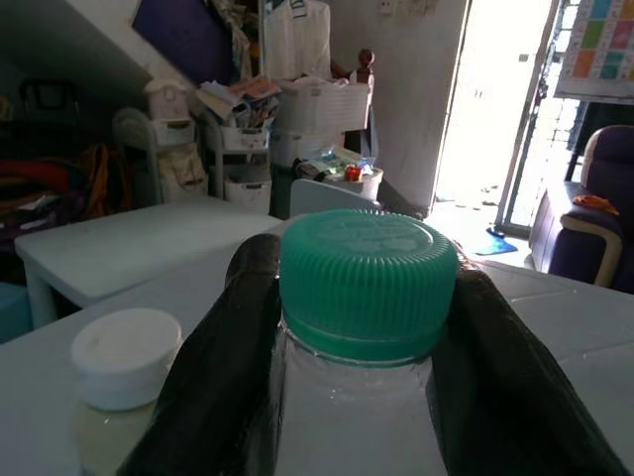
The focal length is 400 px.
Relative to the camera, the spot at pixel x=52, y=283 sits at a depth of 0.999 meters.
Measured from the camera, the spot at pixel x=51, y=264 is 1.024 meters away.
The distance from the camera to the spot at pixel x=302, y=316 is 0.067 meters.
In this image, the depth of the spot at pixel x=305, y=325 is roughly 0.067 meters.
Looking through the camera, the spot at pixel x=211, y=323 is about 0.063 meters away.
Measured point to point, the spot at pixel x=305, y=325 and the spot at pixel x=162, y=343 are 0.100 meters apart.
